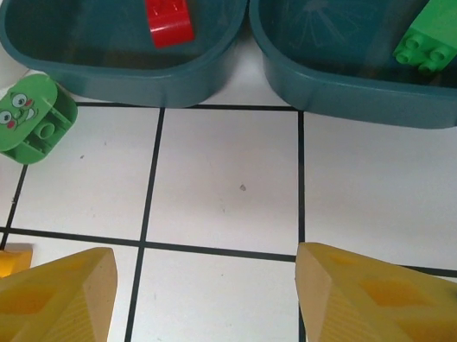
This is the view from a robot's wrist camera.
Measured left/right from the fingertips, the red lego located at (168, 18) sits 24 mm to the left.
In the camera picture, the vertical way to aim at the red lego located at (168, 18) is up.
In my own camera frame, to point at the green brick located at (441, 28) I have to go up.
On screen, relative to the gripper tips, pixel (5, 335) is lower.
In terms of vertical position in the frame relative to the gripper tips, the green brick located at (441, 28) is further up.
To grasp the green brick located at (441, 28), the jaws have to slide right.
